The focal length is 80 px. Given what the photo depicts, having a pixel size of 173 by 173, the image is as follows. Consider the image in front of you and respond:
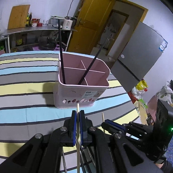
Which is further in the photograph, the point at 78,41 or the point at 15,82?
the point at 78,41

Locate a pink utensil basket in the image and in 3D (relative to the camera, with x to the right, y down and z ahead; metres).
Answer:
(77,91), at (-0.023, 0.013, 0.202)

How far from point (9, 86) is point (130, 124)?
0.396 metres

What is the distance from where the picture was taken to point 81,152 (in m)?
0.173

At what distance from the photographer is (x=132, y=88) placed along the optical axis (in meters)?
1.123

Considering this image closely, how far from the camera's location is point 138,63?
0.950m

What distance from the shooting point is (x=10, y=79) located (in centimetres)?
21.2

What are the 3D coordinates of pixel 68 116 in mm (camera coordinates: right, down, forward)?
(-53, 91, 234)

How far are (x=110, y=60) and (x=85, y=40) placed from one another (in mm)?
1287

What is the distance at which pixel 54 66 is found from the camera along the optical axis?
14.09 inches

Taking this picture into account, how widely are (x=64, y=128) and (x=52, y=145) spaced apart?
0.083 feet

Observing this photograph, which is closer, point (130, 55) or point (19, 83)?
point (19, 83)

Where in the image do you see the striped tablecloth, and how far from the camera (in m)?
[12, 93], 0.189 m

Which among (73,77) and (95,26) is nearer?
(73,77)

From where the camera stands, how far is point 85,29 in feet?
4.551

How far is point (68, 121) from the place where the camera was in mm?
91

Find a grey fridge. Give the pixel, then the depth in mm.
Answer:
(141,56), 886 mm

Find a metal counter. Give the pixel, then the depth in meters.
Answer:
(36,30), 0.722 meters

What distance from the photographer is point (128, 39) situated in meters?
2.160

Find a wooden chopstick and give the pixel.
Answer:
(78,133)

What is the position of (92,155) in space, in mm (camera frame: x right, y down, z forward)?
(24, 198, 177)

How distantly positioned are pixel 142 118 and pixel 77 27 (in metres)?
1.753
